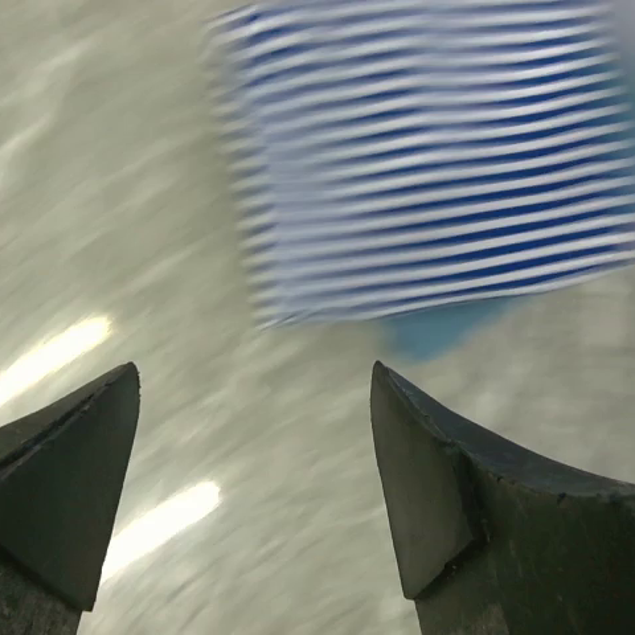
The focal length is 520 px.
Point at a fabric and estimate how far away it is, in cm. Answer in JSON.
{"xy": [435, 152], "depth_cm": 27.9}
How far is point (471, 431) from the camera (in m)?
0.096
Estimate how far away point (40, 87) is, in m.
0.299
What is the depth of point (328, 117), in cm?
27.0
